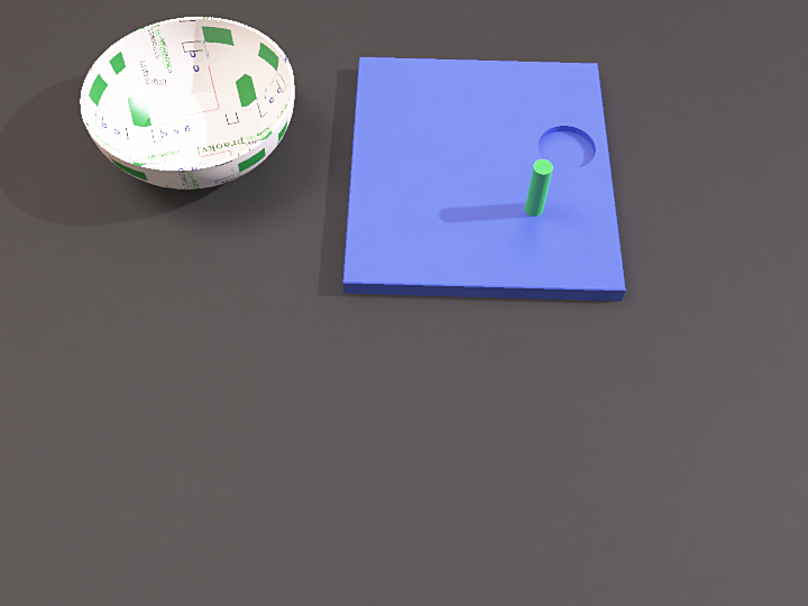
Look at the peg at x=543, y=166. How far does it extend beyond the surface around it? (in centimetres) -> 3
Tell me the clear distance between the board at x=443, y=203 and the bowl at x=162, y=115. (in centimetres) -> 3
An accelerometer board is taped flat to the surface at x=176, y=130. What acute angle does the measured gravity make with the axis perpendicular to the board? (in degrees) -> 0
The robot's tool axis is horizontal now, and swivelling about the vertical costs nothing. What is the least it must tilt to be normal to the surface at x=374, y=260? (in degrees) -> 90
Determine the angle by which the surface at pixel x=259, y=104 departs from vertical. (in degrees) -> 49
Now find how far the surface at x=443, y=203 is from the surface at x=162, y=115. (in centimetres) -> 15
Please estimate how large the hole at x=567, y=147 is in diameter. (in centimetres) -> 3
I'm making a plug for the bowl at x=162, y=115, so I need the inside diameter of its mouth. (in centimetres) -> 9
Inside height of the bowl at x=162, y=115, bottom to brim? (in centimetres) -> 3
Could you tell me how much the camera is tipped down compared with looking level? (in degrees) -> 58
